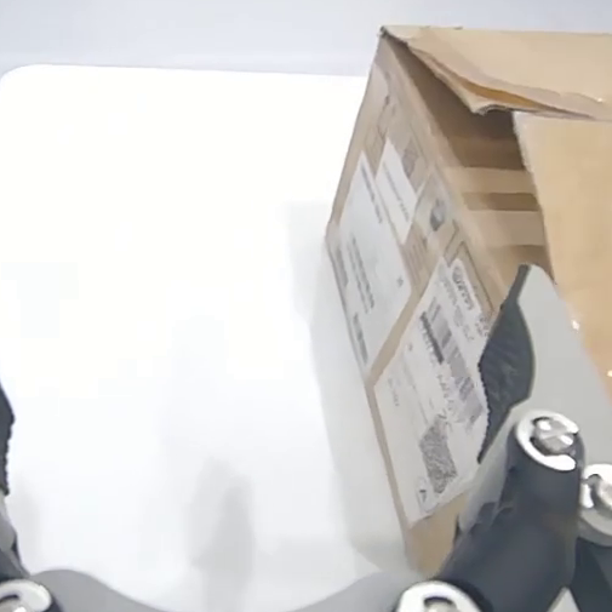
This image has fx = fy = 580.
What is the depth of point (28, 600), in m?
0.060
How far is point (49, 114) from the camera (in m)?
0.492
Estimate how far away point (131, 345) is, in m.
0.359
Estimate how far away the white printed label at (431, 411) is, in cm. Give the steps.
True span ≈ 10.4 cm
Edge pixels: (431, 280), (431, 513)
Span in the image = 513 - 280 = 233 px
Distance = focal length * true span / span in the image = 580 * 10.4 / 233 = 25.9 cm
